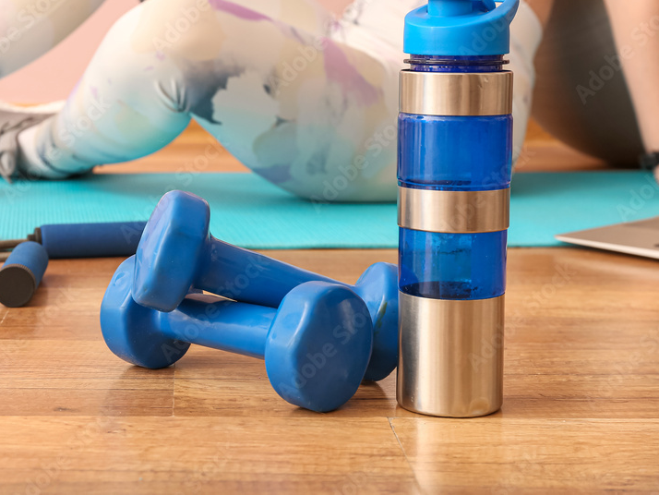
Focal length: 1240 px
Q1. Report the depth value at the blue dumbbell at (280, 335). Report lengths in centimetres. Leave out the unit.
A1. 72.0

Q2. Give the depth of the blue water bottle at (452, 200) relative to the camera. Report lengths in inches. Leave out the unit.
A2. 27.7

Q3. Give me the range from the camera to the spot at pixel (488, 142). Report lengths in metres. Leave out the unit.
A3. 0.704

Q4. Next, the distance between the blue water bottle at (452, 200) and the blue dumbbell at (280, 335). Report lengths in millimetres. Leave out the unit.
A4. 126

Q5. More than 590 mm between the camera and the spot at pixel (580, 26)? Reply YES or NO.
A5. YES

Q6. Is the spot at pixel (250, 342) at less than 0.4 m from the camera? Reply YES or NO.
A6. NO

